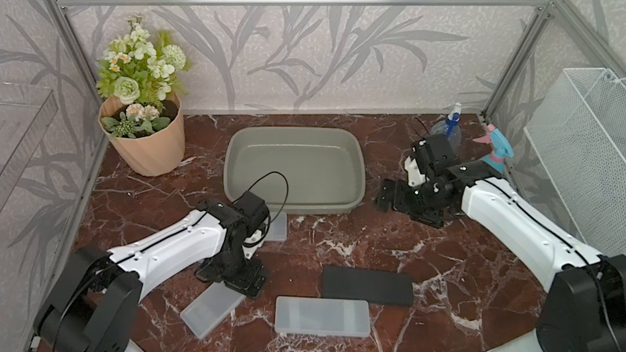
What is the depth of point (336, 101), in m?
1.252
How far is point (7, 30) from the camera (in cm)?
84.0
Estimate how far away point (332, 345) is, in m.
0.815
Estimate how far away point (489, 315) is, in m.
0.858
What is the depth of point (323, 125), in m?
1.215
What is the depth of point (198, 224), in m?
0.597
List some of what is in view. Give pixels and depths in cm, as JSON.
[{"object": "artificial green white flowers", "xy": [138, 73], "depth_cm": 91.9}]
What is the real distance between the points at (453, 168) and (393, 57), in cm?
56.9
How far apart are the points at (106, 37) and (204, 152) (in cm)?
40.0
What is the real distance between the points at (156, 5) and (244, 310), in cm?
75.6
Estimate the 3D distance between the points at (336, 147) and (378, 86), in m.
0.243
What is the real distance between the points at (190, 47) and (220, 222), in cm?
63.4
